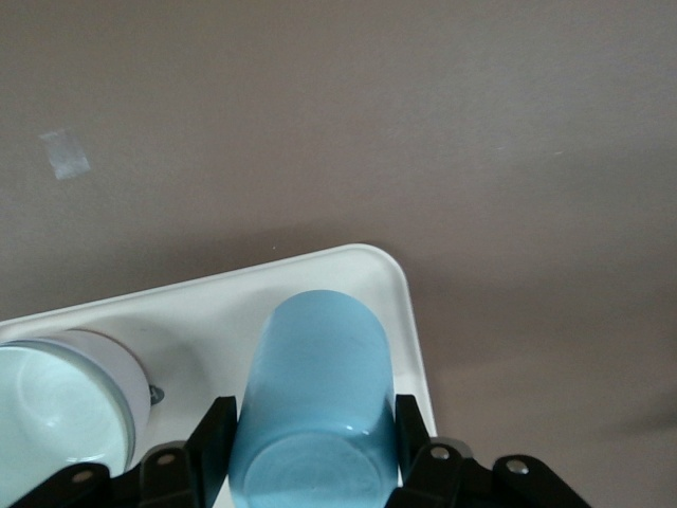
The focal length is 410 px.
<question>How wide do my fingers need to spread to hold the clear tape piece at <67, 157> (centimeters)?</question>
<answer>2.4 centimeters</answer>
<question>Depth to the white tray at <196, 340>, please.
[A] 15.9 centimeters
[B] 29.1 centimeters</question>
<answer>[B] 29.1 centimeters</answer>
